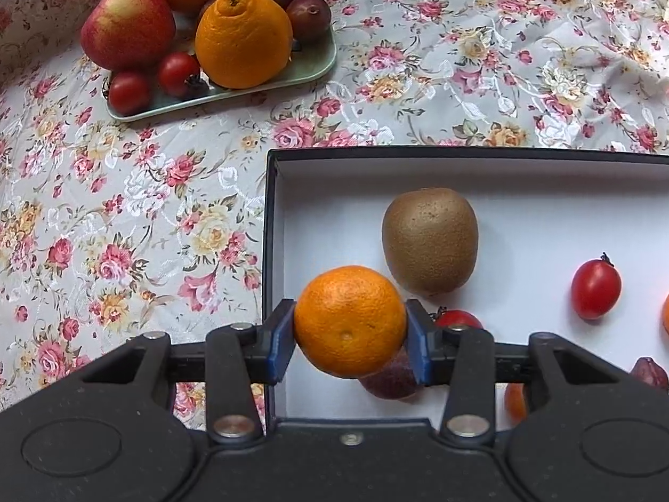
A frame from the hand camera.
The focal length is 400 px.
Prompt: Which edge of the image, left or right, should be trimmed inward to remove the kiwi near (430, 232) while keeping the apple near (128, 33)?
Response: right

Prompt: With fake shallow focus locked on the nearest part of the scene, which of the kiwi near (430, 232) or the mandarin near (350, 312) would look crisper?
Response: the mandarin

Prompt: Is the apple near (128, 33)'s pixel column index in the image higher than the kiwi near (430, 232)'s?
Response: no

